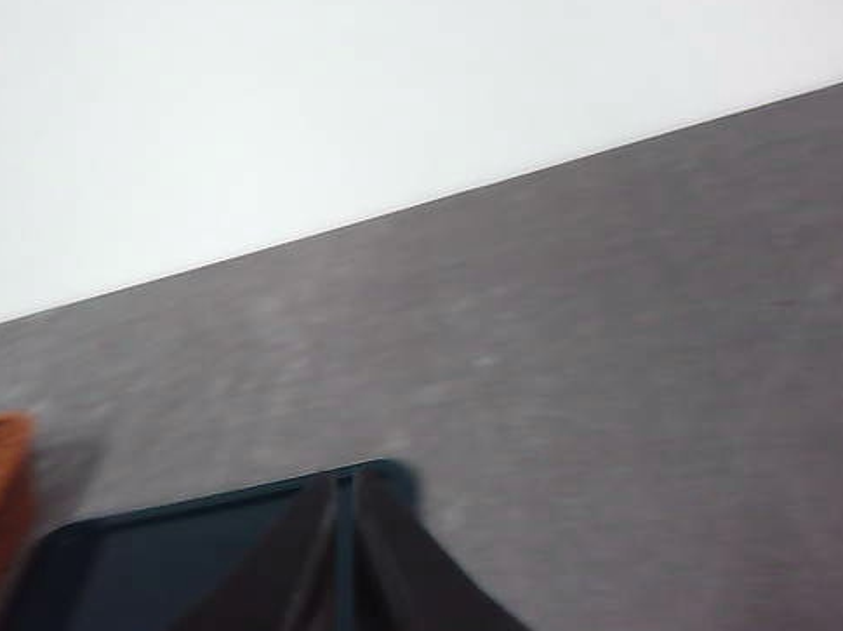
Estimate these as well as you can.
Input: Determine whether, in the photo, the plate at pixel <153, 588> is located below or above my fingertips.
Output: below
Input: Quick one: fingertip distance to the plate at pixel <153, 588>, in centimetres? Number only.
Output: 38.0
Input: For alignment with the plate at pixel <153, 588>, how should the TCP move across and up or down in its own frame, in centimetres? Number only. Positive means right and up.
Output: [-11.0, -24.8]
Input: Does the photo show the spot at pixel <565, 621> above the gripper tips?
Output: no
